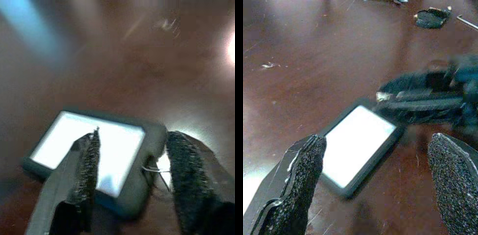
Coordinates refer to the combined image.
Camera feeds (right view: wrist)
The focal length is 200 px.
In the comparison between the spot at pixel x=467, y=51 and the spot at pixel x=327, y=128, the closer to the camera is the spot at pixel x=327, y=128.
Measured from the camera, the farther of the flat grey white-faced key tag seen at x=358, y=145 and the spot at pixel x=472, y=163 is the flat grey white-faced key tag seen at x=358, y=145.
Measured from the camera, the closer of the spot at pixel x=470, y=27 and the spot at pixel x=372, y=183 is the spot at pixel x=372, y=183.
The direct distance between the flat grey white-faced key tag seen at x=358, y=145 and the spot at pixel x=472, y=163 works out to 132 millimeters.
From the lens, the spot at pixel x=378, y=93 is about 203 millimeters away.
